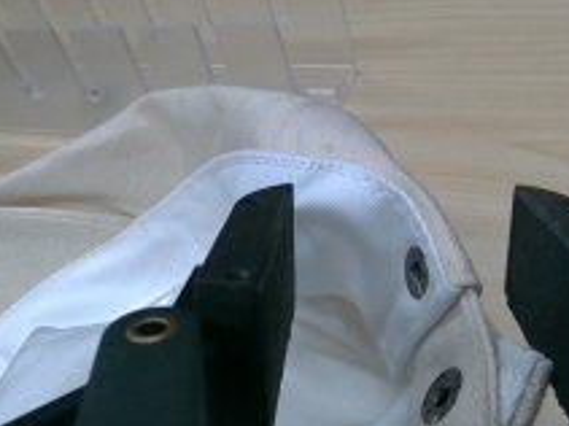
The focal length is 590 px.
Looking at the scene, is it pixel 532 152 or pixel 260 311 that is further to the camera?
pixel 532 152

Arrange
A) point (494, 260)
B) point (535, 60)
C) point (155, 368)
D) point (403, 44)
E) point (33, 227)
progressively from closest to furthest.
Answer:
point (155, 368)
point (494, 260)
point (33, 227)
point (535, 60)
point (403, 44)

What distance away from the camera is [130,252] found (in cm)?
21.3

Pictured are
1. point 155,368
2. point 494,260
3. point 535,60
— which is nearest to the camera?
point 155,368

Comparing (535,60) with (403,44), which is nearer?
(535,60)

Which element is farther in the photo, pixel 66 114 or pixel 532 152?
pixel 66 114

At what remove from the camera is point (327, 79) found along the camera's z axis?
11.88 inches

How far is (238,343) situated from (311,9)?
246 mm

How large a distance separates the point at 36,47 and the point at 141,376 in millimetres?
261

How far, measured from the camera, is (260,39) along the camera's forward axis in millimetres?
231

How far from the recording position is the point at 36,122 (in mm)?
337

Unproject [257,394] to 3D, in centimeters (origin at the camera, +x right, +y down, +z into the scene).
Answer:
(-0.3, 2.3, 7.5)

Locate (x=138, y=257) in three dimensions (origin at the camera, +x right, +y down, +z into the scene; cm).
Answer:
(-5.0, 1.5, 21.2)

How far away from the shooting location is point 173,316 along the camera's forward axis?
71 mm

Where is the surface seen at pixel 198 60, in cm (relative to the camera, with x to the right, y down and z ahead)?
(-3.6, -6.5, 25.5)

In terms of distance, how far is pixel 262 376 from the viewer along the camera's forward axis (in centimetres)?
7.5

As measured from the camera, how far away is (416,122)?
0.265m

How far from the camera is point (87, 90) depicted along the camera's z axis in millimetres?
296

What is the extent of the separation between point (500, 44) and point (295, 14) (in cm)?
10.6

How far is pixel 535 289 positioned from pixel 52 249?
0.189 meters

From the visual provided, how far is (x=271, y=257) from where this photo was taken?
7.9cm

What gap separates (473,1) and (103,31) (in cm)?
19.8
